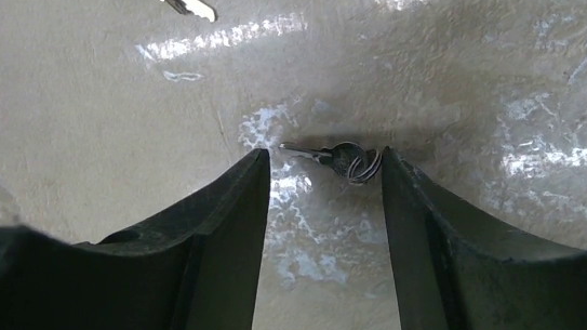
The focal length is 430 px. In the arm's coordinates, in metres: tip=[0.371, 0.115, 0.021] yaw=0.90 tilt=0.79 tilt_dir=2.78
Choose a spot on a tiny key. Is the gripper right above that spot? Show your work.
Tiny key: pixel (346, 160)
Spot straight below the gripper: (331, 153)
Offset right in the image ≈ 0.005 m
Offset up in the image ≈ -0.002 m
Image right, in the arm's axes = (cos(yaw), sin(yaw)) = (cos(0.90), sin(0.90)) = (0.622, 0.783)
Image up, in the arm's axes = (-sin(yaw), cos(yaw)) = (-0.783, 0.622)
Move = offset right · image right + offset up · image up = 0.005 · (0.622, 0.783) + (-0.002) · (-0.783, 0.622) = (0.005, 0.003) m
Goal = tip + move = (0.371, 0.115) + (0.005, 0.003) = (0.376, 0.118) m
Distance to move = √(0.005² + 0.003²) = 0.006 m
Lined up (within 0.02 m)? 0.006 < 0.02, so yes
